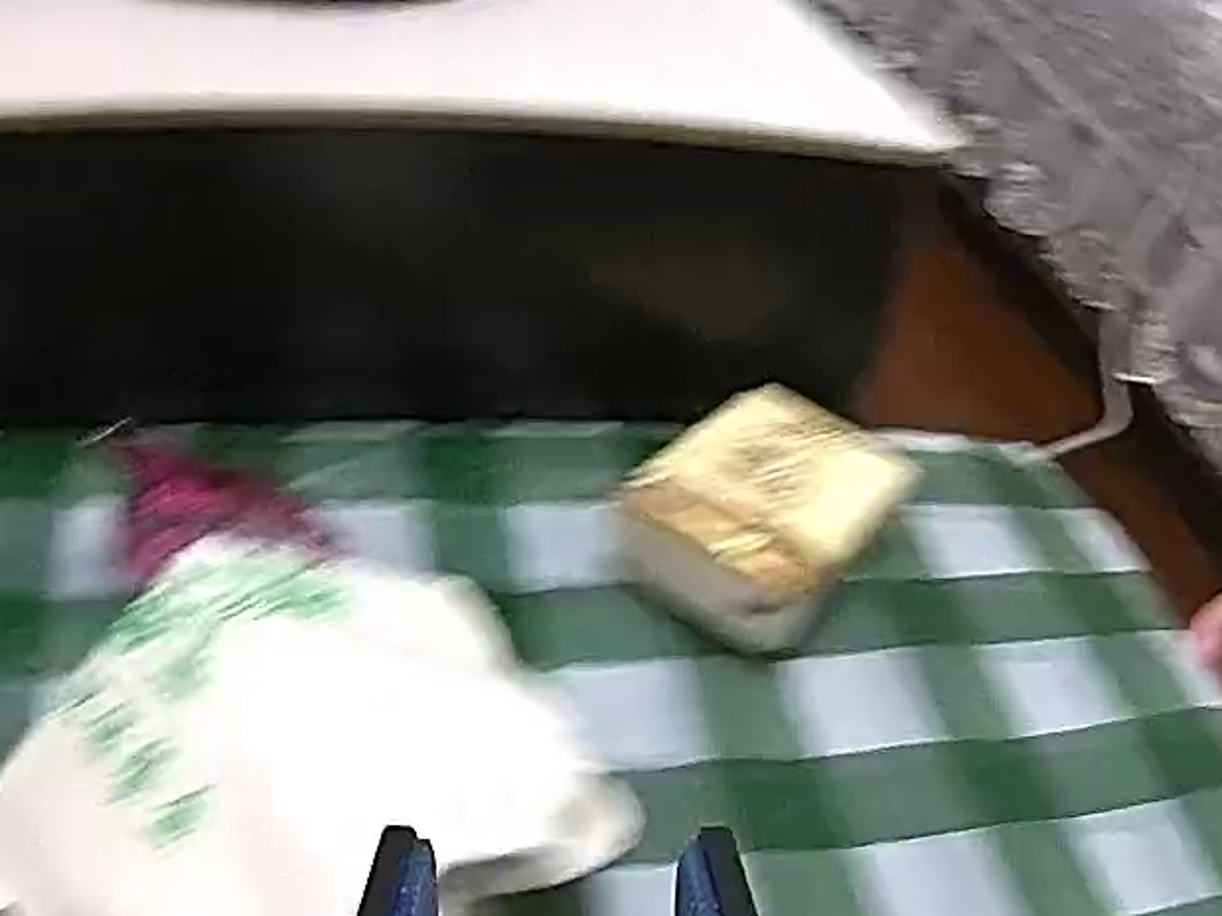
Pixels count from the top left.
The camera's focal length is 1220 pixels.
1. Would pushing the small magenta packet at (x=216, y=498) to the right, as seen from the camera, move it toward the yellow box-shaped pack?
Yes.
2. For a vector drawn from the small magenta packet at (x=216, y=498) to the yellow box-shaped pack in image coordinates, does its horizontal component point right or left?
Right.
